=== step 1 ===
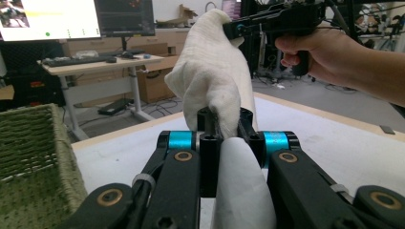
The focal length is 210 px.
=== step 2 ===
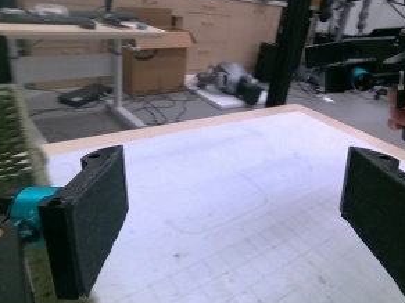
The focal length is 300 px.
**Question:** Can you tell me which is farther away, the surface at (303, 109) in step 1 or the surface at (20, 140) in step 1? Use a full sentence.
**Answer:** Of the surface at (303, 109) in step 1 and the surface at (20, 140) in step 1, the more remote from the camera is the surface at (303, 109) in step 1.

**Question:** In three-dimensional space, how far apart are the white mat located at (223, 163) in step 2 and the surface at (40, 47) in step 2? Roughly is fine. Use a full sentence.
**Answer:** The real-world distance between the white mat located at (223, 163) in step 2 and the surface at (40, 47) in step 2 is approximately 2.37 metres.

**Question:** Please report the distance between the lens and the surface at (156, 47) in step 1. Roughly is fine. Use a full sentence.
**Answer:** The estimated depth of the surface at (156, 47) in step 1 from the camera is 2.77 metres.

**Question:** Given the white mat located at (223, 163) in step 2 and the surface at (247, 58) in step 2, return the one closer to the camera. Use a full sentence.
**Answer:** Looking at the white mat located at (223, 163) in step 2 and the surface at (247, 58) in step 2, what sits nearer the lens is the white mat located at (223, 163) in step 2.

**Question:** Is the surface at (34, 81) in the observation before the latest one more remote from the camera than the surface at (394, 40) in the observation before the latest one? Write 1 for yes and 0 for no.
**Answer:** 0

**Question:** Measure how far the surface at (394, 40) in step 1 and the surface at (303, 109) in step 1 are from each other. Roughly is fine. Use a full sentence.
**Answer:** The distance from the surface at (394, 40) in step 1 to the surface at (303, 109) in step 1 is 3.66 metres.

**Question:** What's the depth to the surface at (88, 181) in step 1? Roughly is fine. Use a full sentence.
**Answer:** Judging by eye, the surface at (88, 181) in step 1 is 0.35 metres from the camera.

